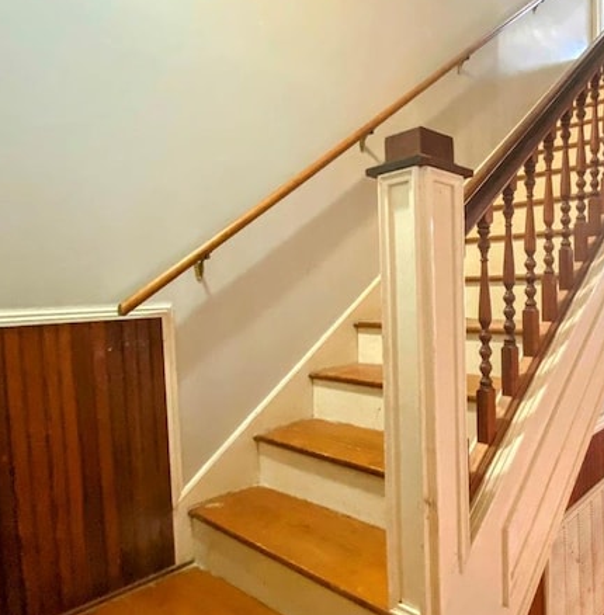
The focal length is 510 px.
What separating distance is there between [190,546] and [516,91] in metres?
2.92

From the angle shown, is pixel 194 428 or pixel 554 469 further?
pixel 194 428

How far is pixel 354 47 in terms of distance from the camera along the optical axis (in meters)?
2.10

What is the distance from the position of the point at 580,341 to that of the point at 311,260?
3.20 ft

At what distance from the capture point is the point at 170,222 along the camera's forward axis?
1.58 metres

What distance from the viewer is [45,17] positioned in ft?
4.38

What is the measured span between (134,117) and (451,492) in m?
1.32

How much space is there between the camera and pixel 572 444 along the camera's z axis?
1.43 metres

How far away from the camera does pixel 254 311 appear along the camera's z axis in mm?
1820

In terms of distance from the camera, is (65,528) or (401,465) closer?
(401,465)

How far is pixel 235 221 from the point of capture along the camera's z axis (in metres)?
1.66

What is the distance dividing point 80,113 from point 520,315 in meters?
1.50

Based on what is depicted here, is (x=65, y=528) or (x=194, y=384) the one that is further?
(x=194, y=384)

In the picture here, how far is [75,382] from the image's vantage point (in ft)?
4.56

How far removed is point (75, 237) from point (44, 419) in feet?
1.62

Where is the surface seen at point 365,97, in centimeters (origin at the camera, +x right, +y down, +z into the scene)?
(27, -89, 215)

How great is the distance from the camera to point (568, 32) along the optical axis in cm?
336

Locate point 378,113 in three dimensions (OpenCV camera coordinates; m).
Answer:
(0.33, -0.85, 2.20)

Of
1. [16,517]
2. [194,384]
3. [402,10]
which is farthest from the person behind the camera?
[402,10]

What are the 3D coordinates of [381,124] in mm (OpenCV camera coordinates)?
(334, -773, 2131)

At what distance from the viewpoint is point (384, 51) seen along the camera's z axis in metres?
2.22

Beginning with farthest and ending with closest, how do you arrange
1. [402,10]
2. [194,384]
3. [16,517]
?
[402,10]
[194,384]
[16,517]

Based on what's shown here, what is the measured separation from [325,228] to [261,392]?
2.29ft
